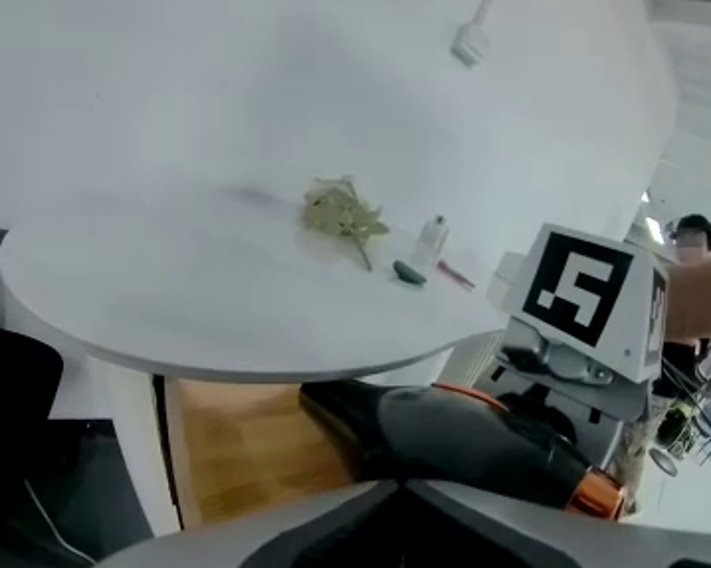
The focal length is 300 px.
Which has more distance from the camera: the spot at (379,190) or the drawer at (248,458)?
spot at (379,190)
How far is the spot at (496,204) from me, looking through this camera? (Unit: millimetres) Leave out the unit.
983
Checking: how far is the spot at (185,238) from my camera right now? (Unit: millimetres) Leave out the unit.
315
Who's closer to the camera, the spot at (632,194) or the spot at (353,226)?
spot at (353,226)
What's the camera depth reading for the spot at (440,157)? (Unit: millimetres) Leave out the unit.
823
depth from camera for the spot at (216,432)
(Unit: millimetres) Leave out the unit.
336
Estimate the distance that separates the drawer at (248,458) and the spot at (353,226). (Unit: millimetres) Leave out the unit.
404
